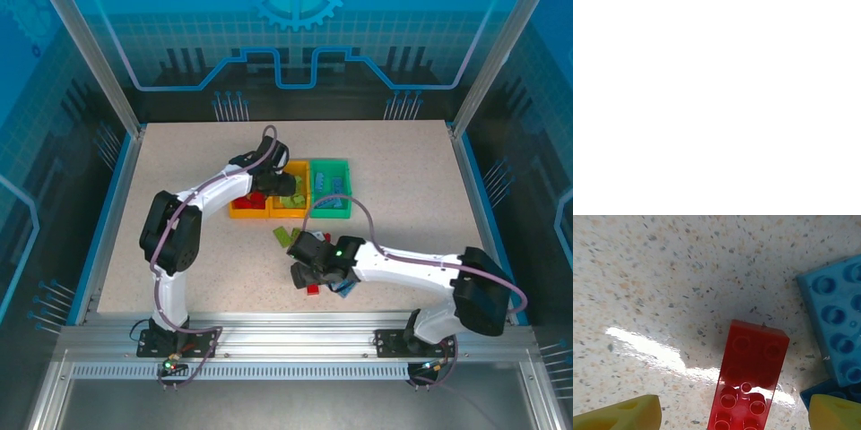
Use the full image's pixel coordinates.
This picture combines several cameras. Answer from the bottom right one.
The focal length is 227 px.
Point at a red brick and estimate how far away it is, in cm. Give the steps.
Location: (747, 380)
Edge pixels: (719, 375), (775, 387)
Size in the image = √((775 - 719)² + (387 - 375)²) = 57 px
Real size ≈ 3.1 cm
Depth = focal length · real size / size in the image = 227 · 3.1 / 57 = 12.3 cm
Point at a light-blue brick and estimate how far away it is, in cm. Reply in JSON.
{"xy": [848, 326], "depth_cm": 11.4}
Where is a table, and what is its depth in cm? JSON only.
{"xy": [661, 250], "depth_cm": 13.0}
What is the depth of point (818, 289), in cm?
10.8
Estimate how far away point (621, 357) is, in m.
0.143
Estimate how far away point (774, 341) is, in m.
0.116
